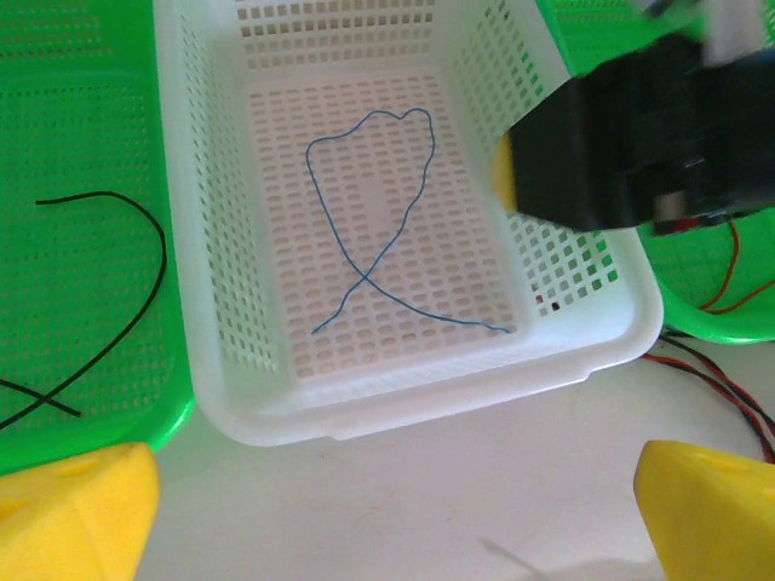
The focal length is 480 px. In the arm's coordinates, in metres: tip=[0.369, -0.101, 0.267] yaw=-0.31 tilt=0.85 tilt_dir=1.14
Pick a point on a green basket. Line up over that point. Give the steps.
Green basket: at (79, 85)
Going straight down, the gripper lands at: (347, 480)
Error right in the picture ≈ -0.233 m
Error up in the picture ≈ 0.309 m
Picture right, in the arm's axes = (cos(yaw), sin(yaw)) = (cos(-0.31), sin(-0.31)) = (0.952, -0.305)
Picture up, in the arm's axes = (-sin(yaw), cos(yaw)) = (0.305, 0.952)
Move = error right × picture right + error up × picture up = -0.233 × (0.952, -0.305) + 0.309 × (0.305, 0.952) = (-0.128, 0.365) m
Target = tip + move = (0.369, -0.101) + (-0.128, 0.365) = (0.241, 0.264) m
Distance to move = √((-0.128)² + 0.365²) = 0.387 m
Lined up before the move (within 0.02 m)? 0.387 ≥ 0.02, so no
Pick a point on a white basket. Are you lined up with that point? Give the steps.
White basket: at (264, 78)
Going straight down, the gripper lands at: (347, 480)
Error right in the picture ≈ -0.081 m
Error up in the picture ≈ 0.326 m
Picture right, in the arm's axes = (cos(yaw), sin(yaw)) = (cos(-0.31), sin(-0.31)) = (0.952, -0.305)
Picture up, in the arm's axes = (-sin(yaw), cos(yaw)) = (0.305, 0.952)
Move = error right × picture right + error up × picture up = -0.081 × (0.952, -0.305) + 0.326 × (0.305, 0.952) = (0.022, 0.335) m
Target = tip + move = (0.369, -0.101) + (0.022, 0.335) = (0.391, 0.234) m
Distance to move = √(0.022² + 0.335²) = 0.336 m
Lined up (within 0.02 m)? 0.336 ≥ 0.02, so no
